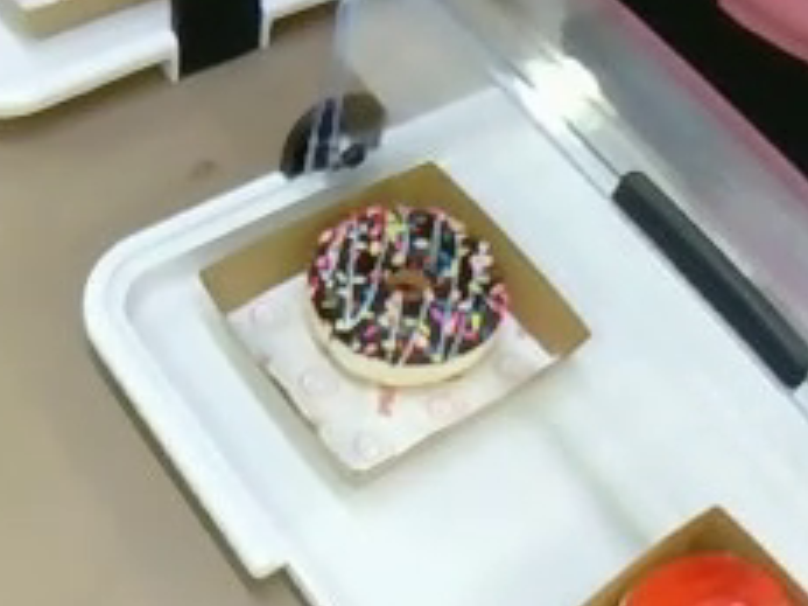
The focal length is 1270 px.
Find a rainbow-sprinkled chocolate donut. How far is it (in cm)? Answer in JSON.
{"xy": [407, 295], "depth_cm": 58.7}
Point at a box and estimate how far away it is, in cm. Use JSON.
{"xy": [711, 534], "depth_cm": 55.7}
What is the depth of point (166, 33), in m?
0.67
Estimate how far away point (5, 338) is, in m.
0.58
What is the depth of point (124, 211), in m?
0.63
